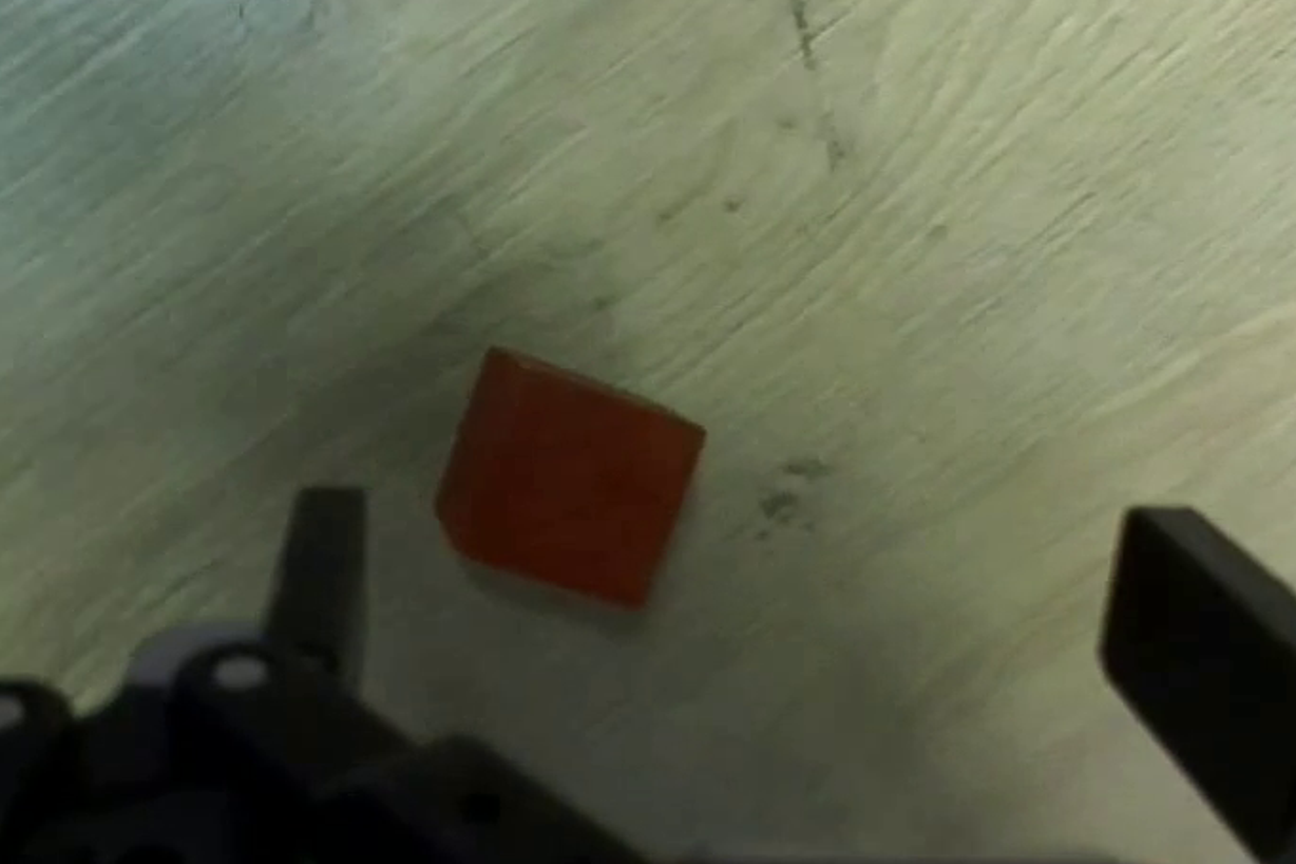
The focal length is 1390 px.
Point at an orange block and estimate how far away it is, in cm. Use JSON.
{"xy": [572, 479], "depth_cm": 30.2}
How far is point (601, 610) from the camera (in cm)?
31.6
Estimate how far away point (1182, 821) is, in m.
0.354
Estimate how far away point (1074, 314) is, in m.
0.328
